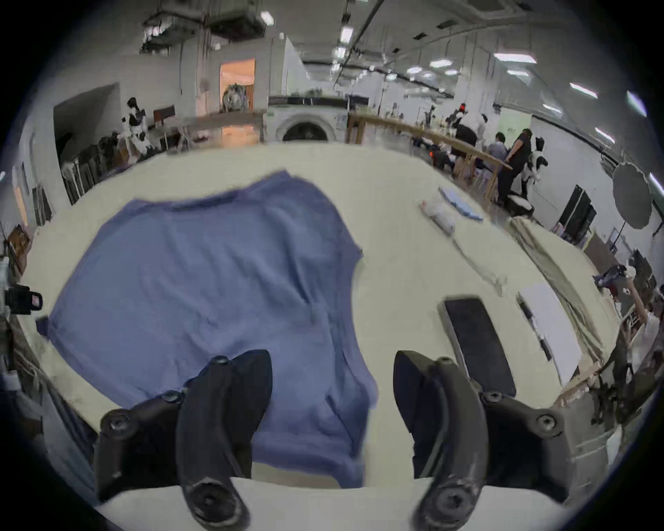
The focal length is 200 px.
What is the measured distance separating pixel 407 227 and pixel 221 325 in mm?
365

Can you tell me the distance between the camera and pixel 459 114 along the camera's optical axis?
2.588 meters

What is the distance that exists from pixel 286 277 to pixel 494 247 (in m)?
0.474

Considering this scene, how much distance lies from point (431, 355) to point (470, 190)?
3727 millimetres

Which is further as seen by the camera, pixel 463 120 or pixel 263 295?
pixel 463 120

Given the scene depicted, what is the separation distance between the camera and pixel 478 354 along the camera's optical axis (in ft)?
0.602

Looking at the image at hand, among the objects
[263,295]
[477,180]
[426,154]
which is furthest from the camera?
[426,154]

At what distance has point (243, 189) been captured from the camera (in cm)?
37.3

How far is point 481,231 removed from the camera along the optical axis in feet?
1.385

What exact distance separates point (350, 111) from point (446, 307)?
4.975 feet

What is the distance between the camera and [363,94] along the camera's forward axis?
547.3cm

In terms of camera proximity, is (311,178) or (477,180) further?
(477,180)

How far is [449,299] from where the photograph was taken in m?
0.237

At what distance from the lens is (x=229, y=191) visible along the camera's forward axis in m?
0.366

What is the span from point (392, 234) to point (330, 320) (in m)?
0.212

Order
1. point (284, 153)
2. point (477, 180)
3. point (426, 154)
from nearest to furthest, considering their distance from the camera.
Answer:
1. point (284, 153)
2. point (477, 180)
3. point (426, 154)

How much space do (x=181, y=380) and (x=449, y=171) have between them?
4613 mm

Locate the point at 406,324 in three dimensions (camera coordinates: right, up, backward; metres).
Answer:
(0.093, -0.072, -0.225)

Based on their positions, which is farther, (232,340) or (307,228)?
(307,228)

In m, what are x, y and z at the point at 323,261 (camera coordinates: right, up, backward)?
(-0.012, 0.005, -0.269)

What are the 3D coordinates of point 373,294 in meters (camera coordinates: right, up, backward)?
(0.055, -0.038, -0.253)

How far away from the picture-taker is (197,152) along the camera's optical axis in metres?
0.770

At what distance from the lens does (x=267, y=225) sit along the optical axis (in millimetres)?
332
